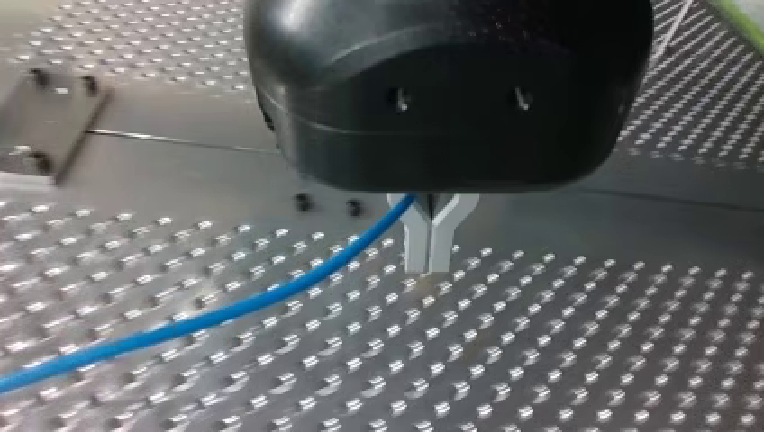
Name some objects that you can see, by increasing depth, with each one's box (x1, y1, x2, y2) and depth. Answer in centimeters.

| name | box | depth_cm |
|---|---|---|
| black bolt | [27, 151, 52, 175] | 28.8 |
| black bolt | [294, 193, 314, 212] | 31.4 |
| metal mounting plate | [0, 68, 108, 185] | 31.7 |
| black bolt | [346, 200, 364, 218] | 31.9 |
| black bolt | [29, 68, 50, 86] | 34.5 |
| black bolt | [81, 76, 99, 95] | 34.7 |

